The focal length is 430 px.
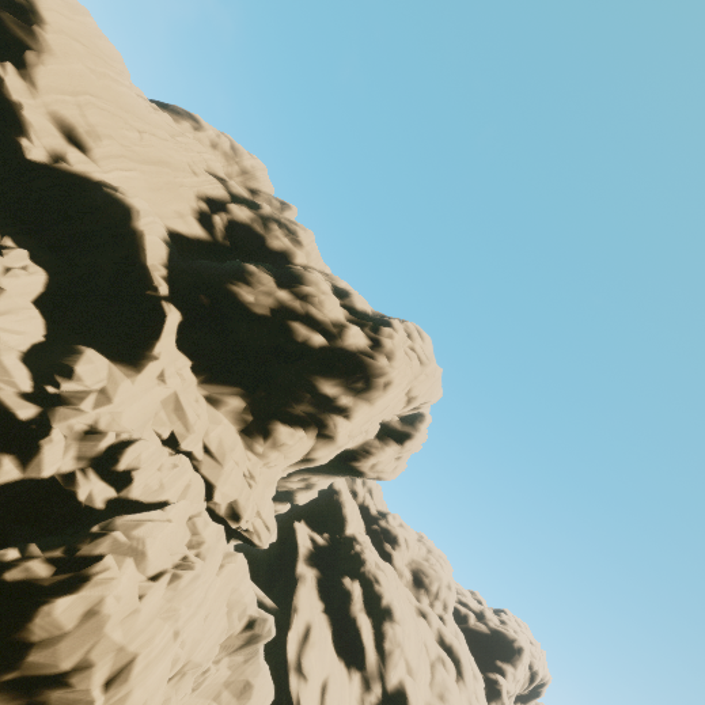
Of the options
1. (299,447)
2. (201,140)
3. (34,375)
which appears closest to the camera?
(34,375)

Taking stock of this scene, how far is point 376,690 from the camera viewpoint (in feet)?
103

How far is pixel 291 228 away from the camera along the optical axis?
33854 mm

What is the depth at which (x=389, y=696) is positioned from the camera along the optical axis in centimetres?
3171

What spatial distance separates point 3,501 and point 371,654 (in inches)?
1147

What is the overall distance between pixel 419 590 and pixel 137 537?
40692 millimetres

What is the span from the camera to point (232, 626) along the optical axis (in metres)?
18.2

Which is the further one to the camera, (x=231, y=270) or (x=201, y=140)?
(x=201, y=140)

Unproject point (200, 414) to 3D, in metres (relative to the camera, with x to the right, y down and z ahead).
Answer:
(-6.82, 2.75, 19.12)

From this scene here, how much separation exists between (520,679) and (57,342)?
69.1 m

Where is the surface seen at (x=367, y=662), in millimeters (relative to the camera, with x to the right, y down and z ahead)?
(972, 22567, 32141)

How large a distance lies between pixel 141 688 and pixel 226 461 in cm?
809

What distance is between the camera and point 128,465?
14.7 metres

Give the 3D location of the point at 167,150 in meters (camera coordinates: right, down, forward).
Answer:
(-12.50, -13.63, 28.56)

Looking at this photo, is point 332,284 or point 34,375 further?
point 332,284

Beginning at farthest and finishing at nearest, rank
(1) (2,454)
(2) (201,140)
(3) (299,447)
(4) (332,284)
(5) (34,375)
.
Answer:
(2) (201,140), (4) (332,284), (3) (299,447), (5) (34,375), (1) (2,454)

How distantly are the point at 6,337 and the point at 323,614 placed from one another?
29499 millimetres

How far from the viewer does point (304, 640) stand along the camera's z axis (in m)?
29.8

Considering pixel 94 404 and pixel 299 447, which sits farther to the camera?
pixel 299 447

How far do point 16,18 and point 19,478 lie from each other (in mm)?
23085

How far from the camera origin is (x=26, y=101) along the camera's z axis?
2038cm

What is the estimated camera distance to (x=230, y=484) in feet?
61.2

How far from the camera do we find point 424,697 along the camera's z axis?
3343 cm
